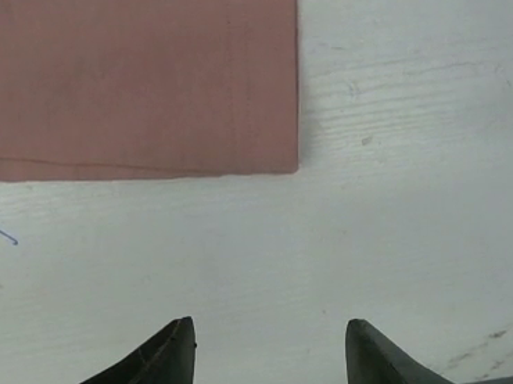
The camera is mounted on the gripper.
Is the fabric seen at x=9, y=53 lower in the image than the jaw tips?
no
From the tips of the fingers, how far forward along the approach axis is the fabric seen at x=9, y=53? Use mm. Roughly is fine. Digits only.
117
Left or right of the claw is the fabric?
left
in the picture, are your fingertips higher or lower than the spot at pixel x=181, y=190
lower
